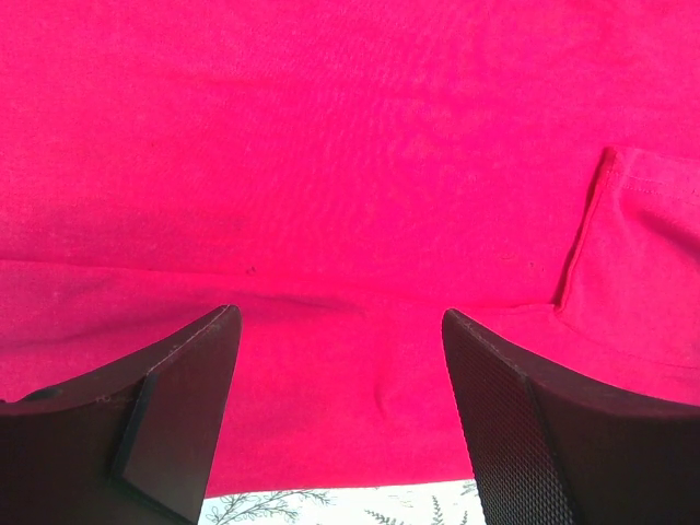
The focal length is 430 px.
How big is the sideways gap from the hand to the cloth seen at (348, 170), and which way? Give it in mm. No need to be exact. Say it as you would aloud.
Four millimetres right
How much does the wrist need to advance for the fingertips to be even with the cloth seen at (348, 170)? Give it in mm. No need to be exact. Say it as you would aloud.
Eighty-seven millimetres
